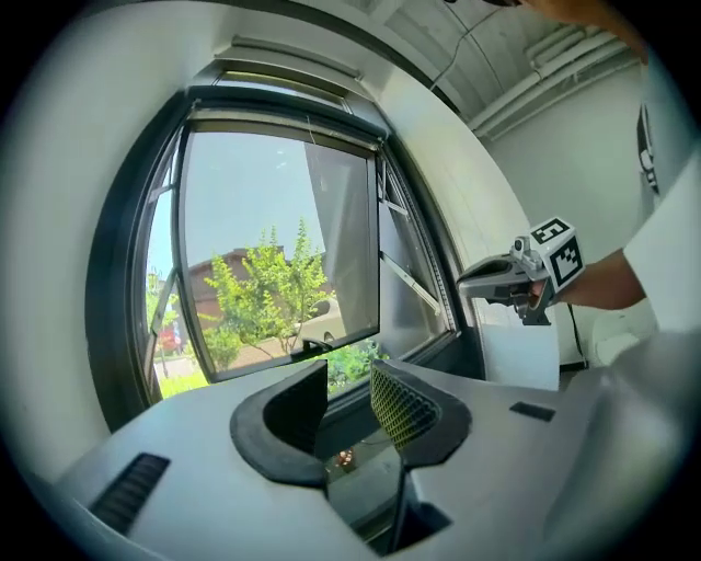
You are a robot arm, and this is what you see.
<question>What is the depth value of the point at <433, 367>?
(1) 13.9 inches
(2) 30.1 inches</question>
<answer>1</answer>
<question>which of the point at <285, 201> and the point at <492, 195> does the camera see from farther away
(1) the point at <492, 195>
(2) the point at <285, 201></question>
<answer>2</answer>
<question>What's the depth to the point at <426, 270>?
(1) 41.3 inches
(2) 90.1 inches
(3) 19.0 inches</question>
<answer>3</answer>
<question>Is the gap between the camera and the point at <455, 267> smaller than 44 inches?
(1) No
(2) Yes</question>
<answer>2</answer>
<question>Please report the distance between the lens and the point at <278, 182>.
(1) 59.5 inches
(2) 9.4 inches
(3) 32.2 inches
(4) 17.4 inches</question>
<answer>4</answer>
